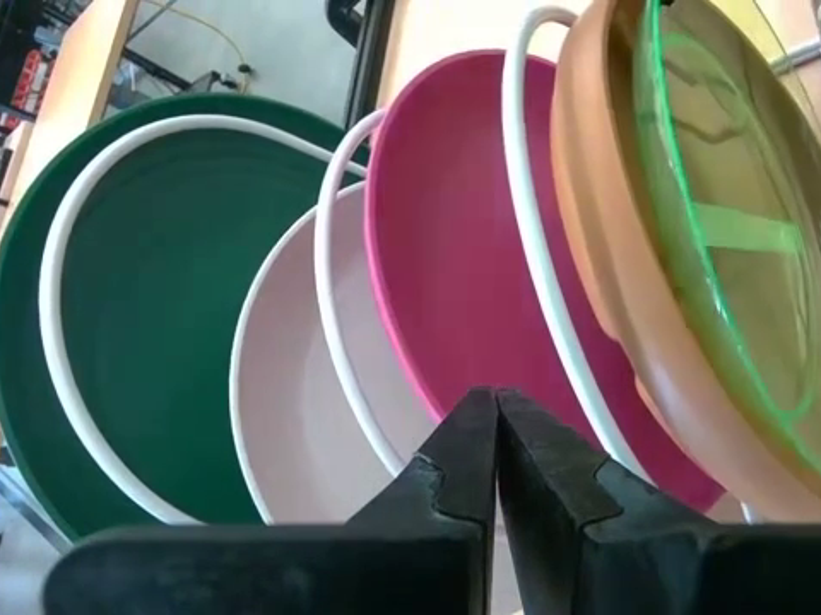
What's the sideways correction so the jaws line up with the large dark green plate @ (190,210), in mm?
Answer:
114 mm left to line up with the large dark green plate @ (190,210).
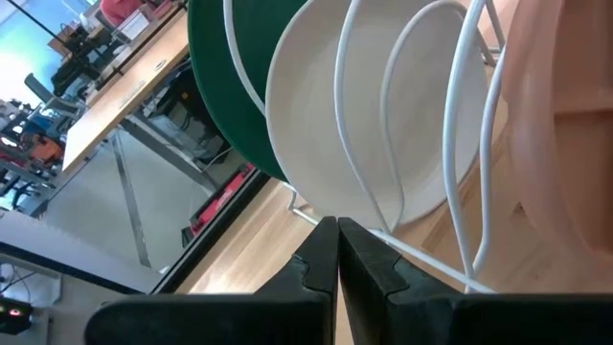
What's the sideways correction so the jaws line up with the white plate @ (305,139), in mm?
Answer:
14 mm left to line up with the white plate @ (305,139).
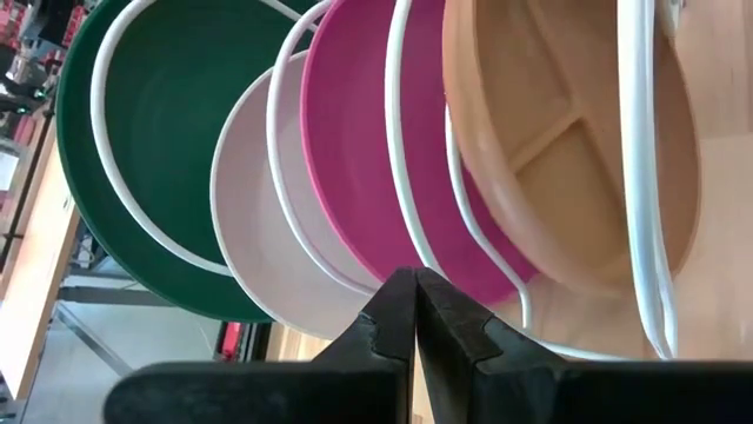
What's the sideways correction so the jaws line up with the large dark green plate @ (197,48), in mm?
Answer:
121 mm left to line up with the large dark green plate @ (197,48).
